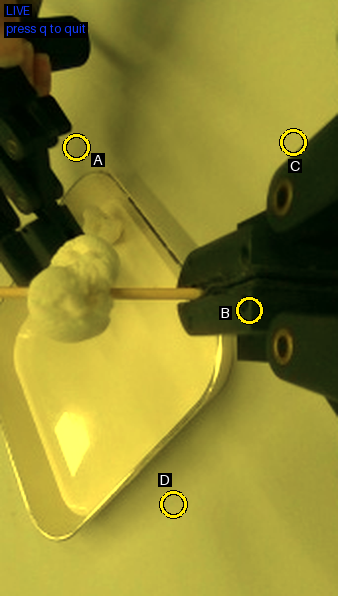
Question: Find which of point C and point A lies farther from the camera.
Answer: point A

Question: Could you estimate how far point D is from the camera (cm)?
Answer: approximately 17.8 centimeters

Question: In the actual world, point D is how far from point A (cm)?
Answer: approximately 22.5 centimeters

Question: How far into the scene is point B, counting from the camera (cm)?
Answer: approximately 7.8 centimeters

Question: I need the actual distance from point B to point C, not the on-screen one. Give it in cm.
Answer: approximately 12.2 centimeters

